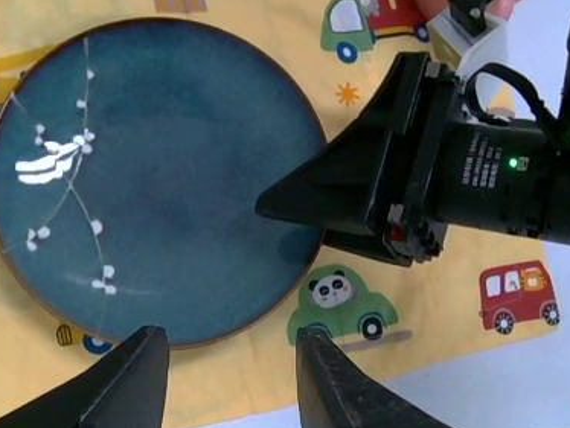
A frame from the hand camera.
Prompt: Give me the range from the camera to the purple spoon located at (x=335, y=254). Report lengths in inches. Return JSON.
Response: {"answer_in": null}

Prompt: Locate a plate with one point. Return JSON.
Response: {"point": [148, 175]}

